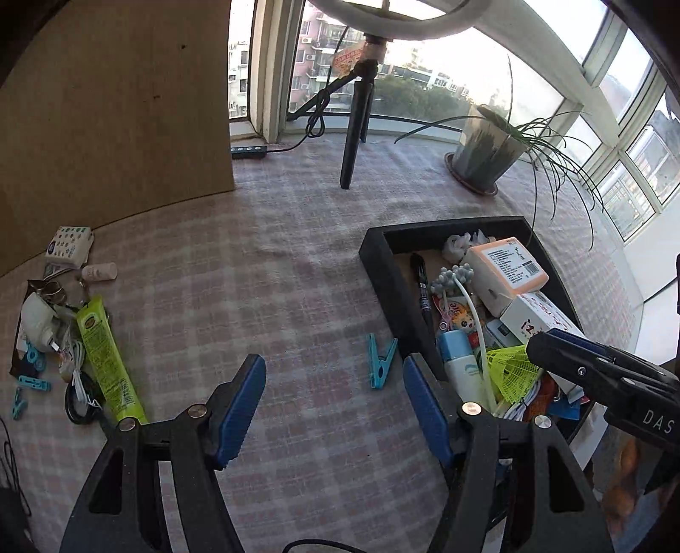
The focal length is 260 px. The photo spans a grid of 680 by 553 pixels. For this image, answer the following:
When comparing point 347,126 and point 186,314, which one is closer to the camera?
point 186,314

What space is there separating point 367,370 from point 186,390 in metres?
0.17

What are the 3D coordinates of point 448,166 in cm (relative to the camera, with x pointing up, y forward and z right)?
(23.6, 43.9, 22.2)

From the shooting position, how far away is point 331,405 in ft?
0.73

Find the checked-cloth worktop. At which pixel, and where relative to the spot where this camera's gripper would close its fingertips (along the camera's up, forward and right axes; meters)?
(272, 277), offset (0.045, 0.139, -0.065)

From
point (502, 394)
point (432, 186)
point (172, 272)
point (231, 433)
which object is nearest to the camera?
point (231, 433)

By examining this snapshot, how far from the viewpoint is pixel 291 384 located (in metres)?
0.22

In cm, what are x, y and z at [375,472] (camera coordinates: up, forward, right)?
(-17.2, 19.7, 3.8)

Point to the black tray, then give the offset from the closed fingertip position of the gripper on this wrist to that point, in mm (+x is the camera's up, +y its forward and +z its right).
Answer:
[384,272], offset (49, 122, 49)

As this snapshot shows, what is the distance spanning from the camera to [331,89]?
294 mm

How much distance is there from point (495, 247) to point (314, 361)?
0.846 feet

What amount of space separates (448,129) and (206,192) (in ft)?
1.83

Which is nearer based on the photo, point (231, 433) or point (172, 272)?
point (231, 433)

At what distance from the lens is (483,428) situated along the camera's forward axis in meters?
0.06

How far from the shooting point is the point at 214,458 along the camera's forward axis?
0.192 feet

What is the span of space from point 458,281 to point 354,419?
174mm

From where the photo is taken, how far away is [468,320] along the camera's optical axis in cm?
26.4

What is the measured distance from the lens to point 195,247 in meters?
0.27

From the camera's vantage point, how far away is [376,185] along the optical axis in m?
0.37
